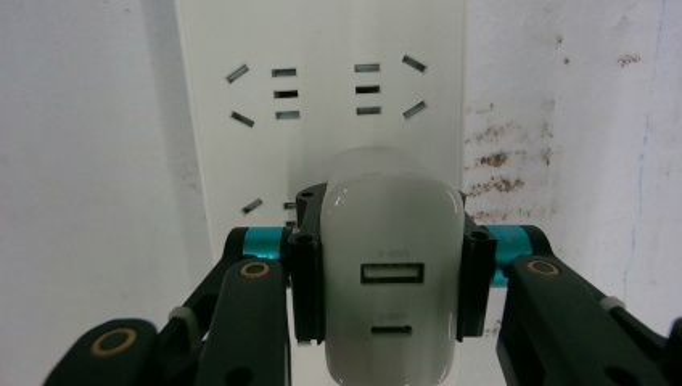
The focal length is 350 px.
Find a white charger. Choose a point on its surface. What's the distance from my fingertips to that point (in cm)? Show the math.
Where the fingertips would meet: at (368, 213), depth ≈ 11.2 cm
White charger: at (391, 221), depth ≈ 7.5 cm
Ahead = object depth − fingertip depth = 7.5 − 11.2 = -3.7 cm
Right of the fingertips ≈ 0.2 cm
Down from the fingertips ≈ 0.0 cm
Distance = √(ahead² + right² + down²) = √((-3.7)² + 0.2² + 0.0²) = 3.7 cm
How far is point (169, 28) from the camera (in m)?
0.13
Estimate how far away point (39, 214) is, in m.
0.15
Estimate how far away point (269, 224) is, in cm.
11.8
